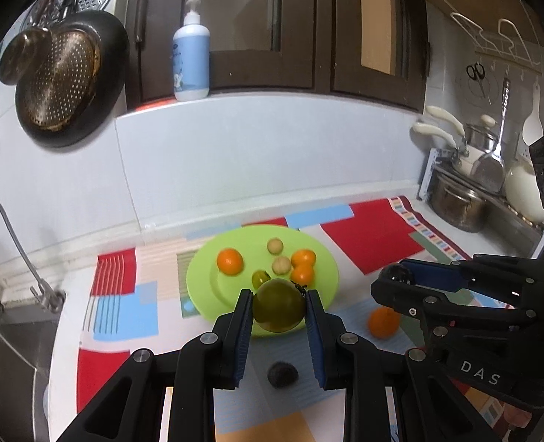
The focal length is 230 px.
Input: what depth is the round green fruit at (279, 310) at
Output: The depth is 0.10m.
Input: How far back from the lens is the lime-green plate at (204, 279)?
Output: Roughly 0.31m from the viewpoint.
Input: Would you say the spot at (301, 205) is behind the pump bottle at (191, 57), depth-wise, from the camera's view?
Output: yes
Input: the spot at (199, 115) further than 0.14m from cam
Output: yes
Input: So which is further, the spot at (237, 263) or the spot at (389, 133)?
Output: The spot at (389, 133) sits farther back.
